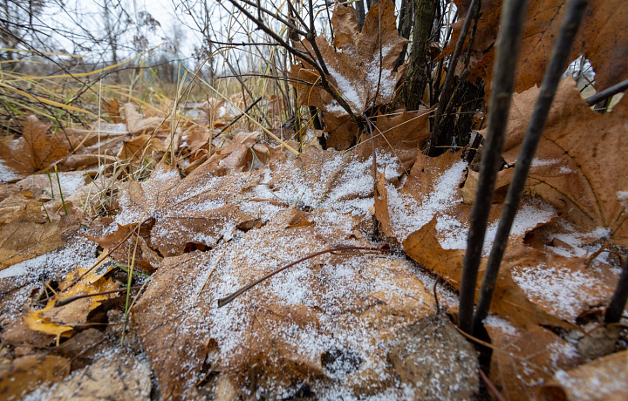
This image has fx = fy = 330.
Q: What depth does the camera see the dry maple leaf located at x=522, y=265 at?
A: Looks like 0.178 metres.
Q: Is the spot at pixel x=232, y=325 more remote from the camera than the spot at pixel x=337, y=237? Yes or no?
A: No
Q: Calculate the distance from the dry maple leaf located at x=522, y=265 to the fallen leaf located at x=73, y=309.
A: It's about 0.255 metres.
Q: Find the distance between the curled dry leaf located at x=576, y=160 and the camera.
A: The curled dry leaf located at x=576, y=160 sits about 0.192 metres away.
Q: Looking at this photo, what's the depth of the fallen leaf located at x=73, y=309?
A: Approximately 0.190 metres.
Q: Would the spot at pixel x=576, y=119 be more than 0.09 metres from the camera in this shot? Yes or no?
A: Yes
